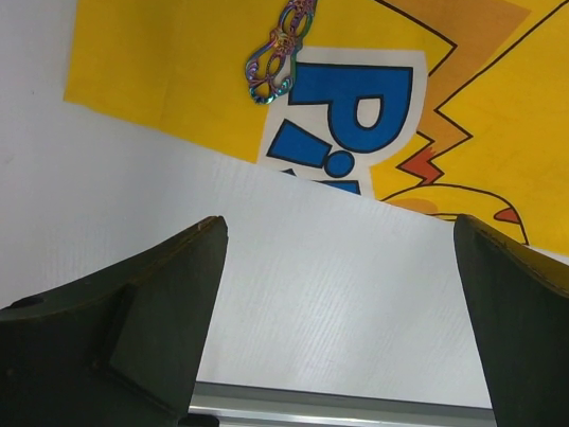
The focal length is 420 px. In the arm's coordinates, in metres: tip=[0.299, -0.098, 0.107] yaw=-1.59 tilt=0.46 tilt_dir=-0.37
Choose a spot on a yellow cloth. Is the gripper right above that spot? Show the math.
Yellow cloth: at (534, 19)
Going straight down, the gripper lands at: (313, 138)
Offset right in the image ~ 0.118 m
Offset up in the image ~ 0.060 m
Image right, in the arm's axes = (cos(yaw), sin(yaw)) = (cos(-1.59), sin(-1.59)) = (-0.019, -1.000)
Image up, in the arm's axes = (-sin(yaw), cos(yaw)) = (1.000, -0.019)
Move = offset right * image right + offset up * image up = 0.118 * (-0.019, -1.000) + 0.060 * (1.000, -0.019) = (0.058, -0.119) m
Target = tip + move = (0.299, -0.098) + (0.058, -0.119) = (0.357, -0.217) m
Length of the move = sqrt(0.058**2 + (-0.119)**2) = 0.132 m
Lined up (within 0.02 m)? 0.132 >= 0.02, so no
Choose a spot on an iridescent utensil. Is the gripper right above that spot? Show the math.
Iridescent utensil: at (296, 18)
Going straight down, the gripper lands at: (313, 138)
Offset right in the image ~ -0.006 m
Offset up in the image ~ 0.064 m
Image right, in the arm's axes = (cos(yaw), sin(yaw)) = (cos(-1.59), sin(-1.59)) = (-0.019, -1.000)
Image up, in the arm's axes = (-sin(yaw), cos(yaw)) = (1.000, -0.019)
Move = offset right * image right + offset up * image up = -0.006 * (-0.019, -1.000) + 0.064 * (1.000, -0.019) = (0.064, 0.005) m
Target = tip + move = (0.299, -0.098) + (0.064, 0.005) = (0.363, -0.093) m
Length of the move = sqrt(0.064**2 + 0.005**2) = 0.064 m
Lined up (within 0.02 m)? 0.064 >= 0.02, so no
